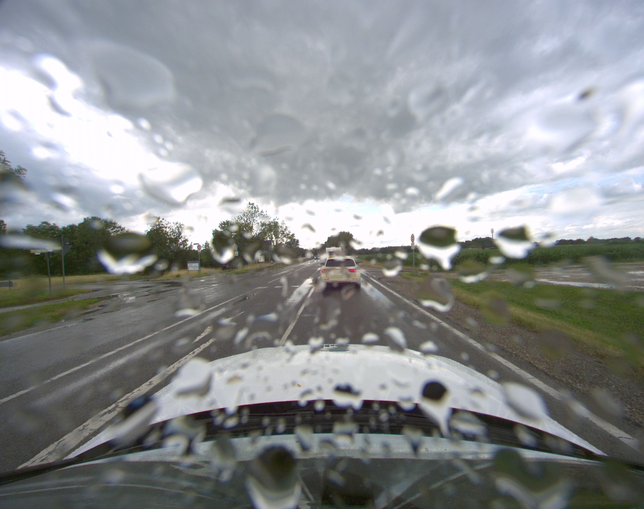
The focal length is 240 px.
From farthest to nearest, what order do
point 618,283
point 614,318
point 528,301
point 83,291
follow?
point 83,291, point 618,283, point 528,301, point 614,318

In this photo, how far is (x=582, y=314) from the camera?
7275 mm

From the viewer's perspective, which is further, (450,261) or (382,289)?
(450,261)

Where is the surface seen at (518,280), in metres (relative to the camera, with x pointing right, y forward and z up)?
(11.93, 14.95, -1.65)

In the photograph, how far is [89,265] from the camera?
45.4 metres

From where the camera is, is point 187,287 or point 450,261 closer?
point 450,261

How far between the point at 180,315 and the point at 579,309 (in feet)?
41.3

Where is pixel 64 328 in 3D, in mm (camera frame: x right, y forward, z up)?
(-6965, 6401, -1967)

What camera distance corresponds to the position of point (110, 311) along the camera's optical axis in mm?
8528

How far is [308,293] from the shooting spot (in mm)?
9984

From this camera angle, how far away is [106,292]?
15.0m

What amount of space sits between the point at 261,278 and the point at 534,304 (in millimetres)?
15070

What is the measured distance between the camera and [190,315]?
7014 millimetres

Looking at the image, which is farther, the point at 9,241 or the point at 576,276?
the point at 9,241

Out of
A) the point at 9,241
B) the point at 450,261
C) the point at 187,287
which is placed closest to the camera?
the point at 450,261

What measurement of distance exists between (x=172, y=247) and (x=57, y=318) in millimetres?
45579

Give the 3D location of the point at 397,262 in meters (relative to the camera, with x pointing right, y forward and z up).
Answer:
(11.43, 38.83, -1.46)

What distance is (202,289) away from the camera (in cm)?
1328

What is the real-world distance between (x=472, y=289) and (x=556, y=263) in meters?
22.2

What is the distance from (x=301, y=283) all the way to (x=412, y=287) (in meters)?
5.80

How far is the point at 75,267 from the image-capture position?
4696 cm

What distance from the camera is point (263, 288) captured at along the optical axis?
12.0m

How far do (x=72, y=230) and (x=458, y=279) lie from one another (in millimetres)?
63585
